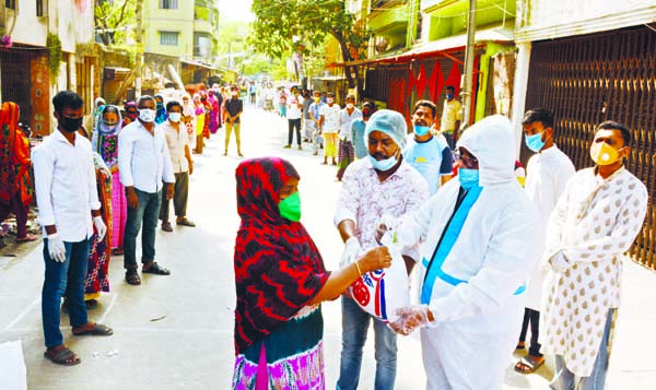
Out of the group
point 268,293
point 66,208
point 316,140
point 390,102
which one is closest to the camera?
point 268,293

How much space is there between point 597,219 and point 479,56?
34.9ft

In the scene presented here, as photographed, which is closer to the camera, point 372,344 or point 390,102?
point 372,344

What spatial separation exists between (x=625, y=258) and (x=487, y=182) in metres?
5.62

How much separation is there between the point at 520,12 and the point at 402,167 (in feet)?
27.4

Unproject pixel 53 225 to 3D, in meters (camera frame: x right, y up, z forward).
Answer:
(-1.80, -0.20, 3.90)

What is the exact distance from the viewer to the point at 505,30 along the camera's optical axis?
1208 centimetres

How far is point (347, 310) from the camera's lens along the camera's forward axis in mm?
3361

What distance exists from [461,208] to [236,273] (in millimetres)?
1007

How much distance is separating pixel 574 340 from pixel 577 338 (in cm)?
2

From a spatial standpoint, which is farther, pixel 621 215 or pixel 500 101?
pixel 500 101

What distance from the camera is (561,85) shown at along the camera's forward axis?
9.34 m

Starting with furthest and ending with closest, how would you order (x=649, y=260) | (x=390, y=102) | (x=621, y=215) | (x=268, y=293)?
(x=390, y=102) → (x=649, y=260) → (x=621, y=215) → (x=268, y=293)

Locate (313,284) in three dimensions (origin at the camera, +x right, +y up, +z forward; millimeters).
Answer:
(-58, -352, 2342)

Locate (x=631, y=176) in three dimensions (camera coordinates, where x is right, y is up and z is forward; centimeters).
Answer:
(164, 10, 322)

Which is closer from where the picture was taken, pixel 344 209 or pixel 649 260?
pixel 344 209

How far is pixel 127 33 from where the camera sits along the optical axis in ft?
107

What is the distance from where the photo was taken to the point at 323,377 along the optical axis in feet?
8.79

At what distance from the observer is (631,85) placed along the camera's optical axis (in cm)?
744

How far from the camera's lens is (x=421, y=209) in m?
2.95

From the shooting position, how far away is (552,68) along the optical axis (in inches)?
382

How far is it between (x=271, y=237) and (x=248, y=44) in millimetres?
20772

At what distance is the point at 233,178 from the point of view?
39.0 feet
